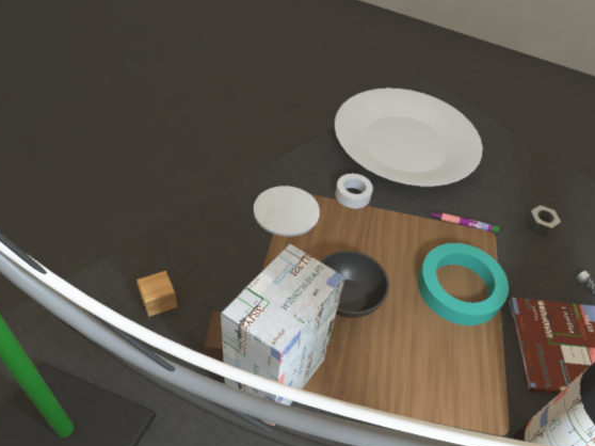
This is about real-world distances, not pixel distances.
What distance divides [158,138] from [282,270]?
188.7 centimetres

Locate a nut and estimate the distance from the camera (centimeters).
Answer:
(543,221), 72.2 centimeters

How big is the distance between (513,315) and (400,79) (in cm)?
223.4

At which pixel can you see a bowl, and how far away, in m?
(358,283), 0.644 m

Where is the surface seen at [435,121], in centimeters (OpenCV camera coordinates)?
(23.3, -17.2, 87.5)

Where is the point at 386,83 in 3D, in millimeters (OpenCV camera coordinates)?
(451, -703, 2645)

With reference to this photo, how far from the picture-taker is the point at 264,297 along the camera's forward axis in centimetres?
43.8

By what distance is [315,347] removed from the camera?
50.0 centimetres

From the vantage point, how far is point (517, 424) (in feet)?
1.78

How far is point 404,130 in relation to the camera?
2.814ft

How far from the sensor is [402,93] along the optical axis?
0.90m

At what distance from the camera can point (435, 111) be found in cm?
88.3

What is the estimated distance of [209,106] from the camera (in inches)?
94.10

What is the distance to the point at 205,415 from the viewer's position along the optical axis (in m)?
0.53

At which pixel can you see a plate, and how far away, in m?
(408,137), 0.848 m

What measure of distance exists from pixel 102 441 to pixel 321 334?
0.730 feet

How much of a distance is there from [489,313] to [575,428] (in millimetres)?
203
